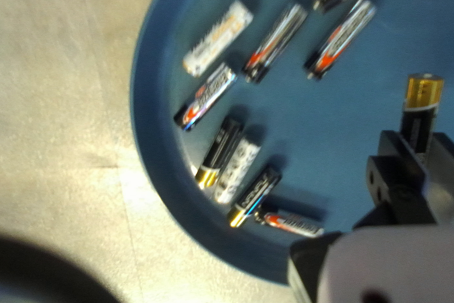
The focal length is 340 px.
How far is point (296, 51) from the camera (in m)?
0.210
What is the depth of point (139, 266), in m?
0.275
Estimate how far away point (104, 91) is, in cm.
22.3
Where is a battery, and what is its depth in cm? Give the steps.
Location: (236, 19)
Endpoints: (187, 71), (246, 7)
Apparent size = sqrt((246 - 187)^2 + (71 - 7)^2) = 87 px
Physical size ≈ 5.0 cm
Depth = focal length * physical size / apparent size = 340 * 5.0 / 87 = 19.5 cm
